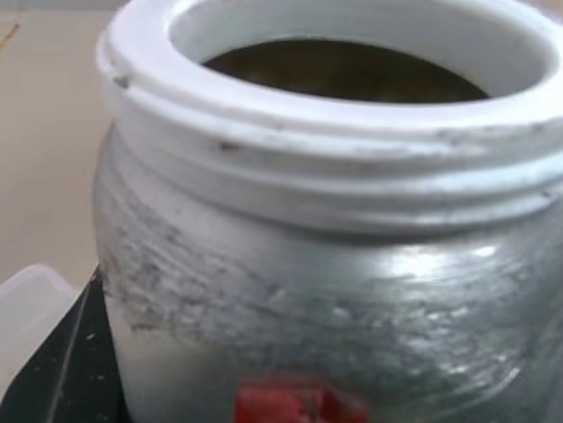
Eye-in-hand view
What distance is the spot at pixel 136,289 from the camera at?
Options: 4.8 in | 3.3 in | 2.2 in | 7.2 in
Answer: 2.2 in
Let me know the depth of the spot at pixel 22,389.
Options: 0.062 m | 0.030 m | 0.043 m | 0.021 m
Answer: 0.062 m
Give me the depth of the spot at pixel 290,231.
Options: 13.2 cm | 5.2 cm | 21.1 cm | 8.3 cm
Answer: 5.2 cm
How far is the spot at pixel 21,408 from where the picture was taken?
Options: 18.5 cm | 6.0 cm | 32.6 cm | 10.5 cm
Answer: 6.0 cm
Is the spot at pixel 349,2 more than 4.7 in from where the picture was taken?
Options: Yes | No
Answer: No
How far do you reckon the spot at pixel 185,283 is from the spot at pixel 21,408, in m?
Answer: 0.023 m.
